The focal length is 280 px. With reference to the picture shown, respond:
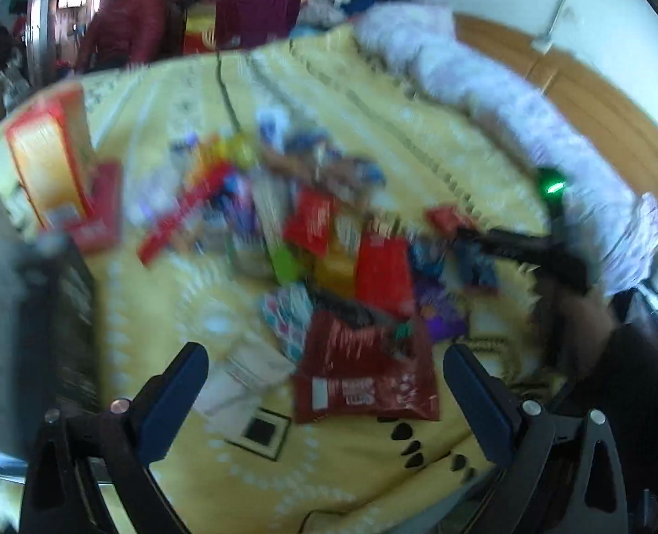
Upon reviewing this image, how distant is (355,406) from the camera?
18.2 centimetres

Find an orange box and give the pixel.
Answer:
[47,158]

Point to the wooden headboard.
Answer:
(599, 107)

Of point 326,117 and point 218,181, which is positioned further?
point 326,117

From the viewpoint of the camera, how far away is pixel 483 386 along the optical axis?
7.4 centimetres

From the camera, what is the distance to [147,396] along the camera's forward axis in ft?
0.21

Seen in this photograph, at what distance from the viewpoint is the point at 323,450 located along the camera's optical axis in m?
0.17

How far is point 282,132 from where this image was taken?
0.31 m

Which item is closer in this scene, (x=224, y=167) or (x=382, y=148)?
(x=224, y=167)

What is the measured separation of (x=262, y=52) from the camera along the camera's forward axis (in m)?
0.94

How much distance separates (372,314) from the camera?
9.53 inches

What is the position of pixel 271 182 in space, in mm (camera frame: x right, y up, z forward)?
(-53, 79, 249)

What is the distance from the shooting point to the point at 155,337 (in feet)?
0.63

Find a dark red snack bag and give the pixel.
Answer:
[362, 368]

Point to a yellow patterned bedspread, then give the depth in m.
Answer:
(216, 309), 0.229 m

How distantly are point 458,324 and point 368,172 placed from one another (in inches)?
10.22

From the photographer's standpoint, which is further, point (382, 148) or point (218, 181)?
point (382, 148)

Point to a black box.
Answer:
(70,317)

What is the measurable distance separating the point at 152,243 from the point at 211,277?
71mm

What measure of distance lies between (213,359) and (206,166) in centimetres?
20.4

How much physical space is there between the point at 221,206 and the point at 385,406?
246mm

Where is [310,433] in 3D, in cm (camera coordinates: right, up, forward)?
(-1.3, -11.9, 17.5)
